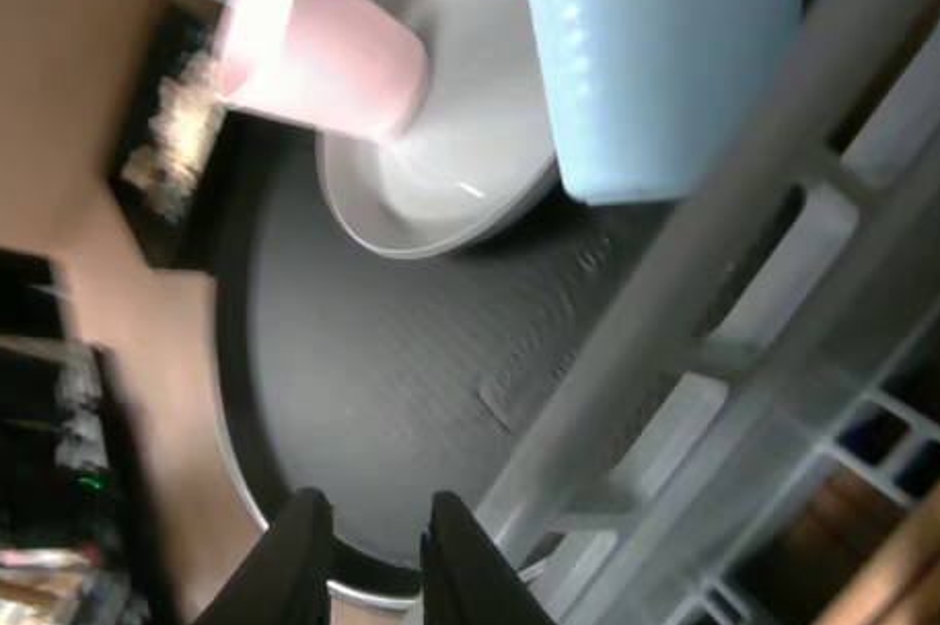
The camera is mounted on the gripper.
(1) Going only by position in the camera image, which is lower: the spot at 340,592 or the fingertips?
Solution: The spot at 340,592 is lower in the camera image.
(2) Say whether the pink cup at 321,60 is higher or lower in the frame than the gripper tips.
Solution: The pink cup at 321,60 is higher in the frame.
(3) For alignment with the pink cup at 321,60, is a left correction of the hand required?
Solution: yes
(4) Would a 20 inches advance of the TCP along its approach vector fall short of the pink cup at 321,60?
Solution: no
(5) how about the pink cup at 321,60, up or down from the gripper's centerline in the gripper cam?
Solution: Looks like up.
